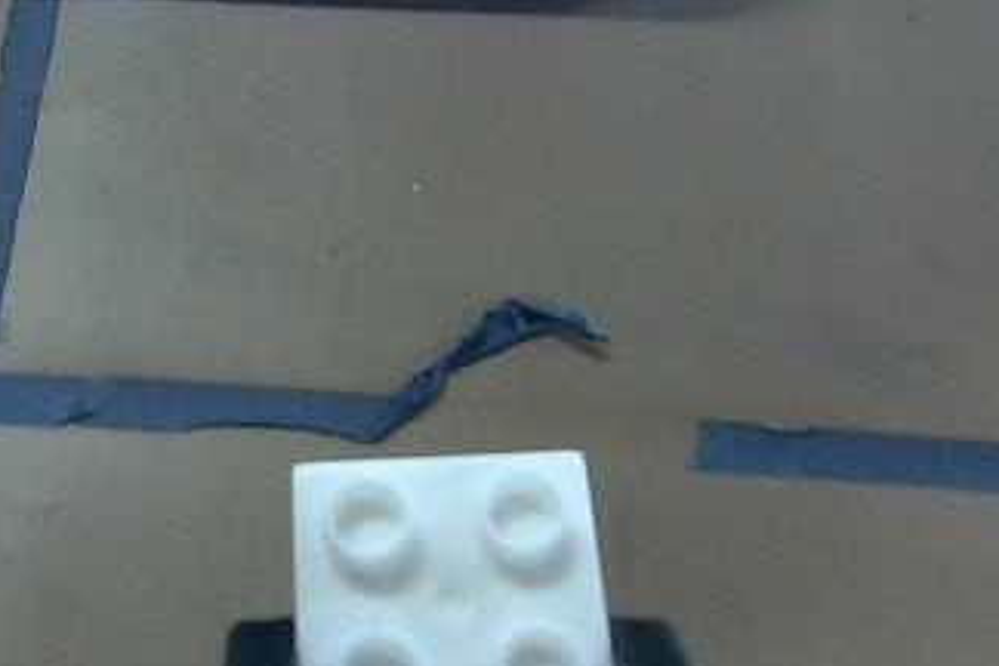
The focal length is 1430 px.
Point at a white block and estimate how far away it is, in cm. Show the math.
Pixel: (451, 596)
Edge pixels: (296, 636), (604, 619)
Size in pixels = √((604 - 296)² + (636 - 619)²) = 308 px
Actual size ≈ 3.1 cm
Depth = focal length × actual size / size in pixels = 1430 × 3.1 / 308 = 14.4 cm
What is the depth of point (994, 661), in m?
0.251
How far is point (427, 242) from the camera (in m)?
0.291
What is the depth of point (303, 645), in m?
0.141
